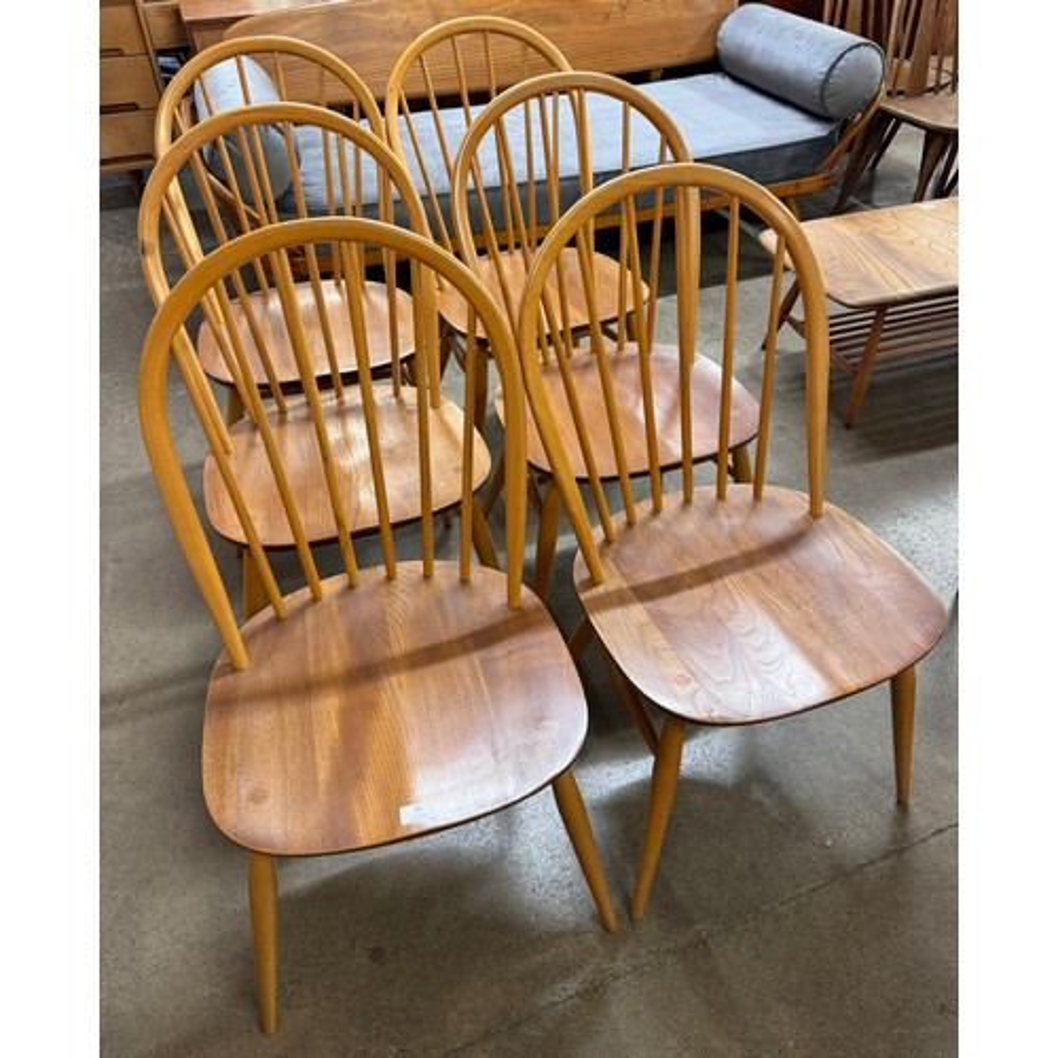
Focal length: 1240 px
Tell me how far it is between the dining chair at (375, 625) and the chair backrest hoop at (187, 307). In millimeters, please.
Roughly 420 mm.
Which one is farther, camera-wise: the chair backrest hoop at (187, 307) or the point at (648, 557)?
The more distant is the point at (648, 557).
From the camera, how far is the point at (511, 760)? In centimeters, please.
Looks like 130.0 cm.
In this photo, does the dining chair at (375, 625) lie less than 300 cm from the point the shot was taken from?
yes
